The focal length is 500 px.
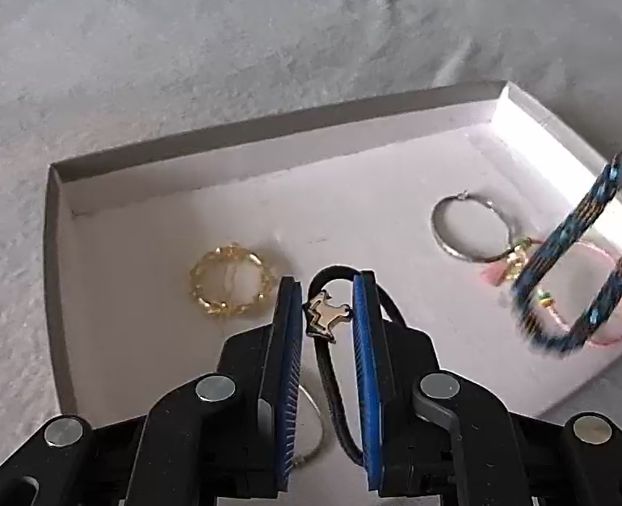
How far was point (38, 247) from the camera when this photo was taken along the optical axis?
0.744ft

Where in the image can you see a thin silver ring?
(312, 433)

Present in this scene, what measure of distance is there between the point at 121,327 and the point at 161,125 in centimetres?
15.0

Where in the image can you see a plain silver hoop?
(464,229)

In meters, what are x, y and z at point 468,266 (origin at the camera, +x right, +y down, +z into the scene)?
(0.080, 0.008, 0.245)

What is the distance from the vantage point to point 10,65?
327 millimetres

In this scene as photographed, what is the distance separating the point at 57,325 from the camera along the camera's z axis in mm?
170

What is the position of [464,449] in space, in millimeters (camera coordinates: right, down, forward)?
(22, 30, 68)

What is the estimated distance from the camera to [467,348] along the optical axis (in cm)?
21.5

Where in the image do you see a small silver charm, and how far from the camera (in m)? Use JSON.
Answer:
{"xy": [325, 318], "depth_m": 0.137}

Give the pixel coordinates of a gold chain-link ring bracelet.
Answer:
[231,281]

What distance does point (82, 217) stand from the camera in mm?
241

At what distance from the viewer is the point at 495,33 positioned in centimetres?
44.7

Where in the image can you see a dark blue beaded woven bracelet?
(588, 276)

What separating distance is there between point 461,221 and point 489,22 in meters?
0.32

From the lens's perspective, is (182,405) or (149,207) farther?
(149,207)

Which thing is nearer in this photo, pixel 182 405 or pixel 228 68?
pixel 182 405

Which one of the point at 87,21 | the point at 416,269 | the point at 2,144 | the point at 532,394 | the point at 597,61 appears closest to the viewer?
the point at 532,394

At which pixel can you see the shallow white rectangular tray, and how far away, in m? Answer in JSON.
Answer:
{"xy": [63, 251], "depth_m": 0.208}

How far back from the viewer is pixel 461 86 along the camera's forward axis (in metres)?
0.30

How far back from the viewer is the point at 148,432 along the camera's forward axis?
0.238 feet

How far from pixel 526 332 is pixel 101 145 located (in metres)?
0.26

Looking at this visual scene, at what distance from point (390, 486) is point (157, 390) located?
138 mm
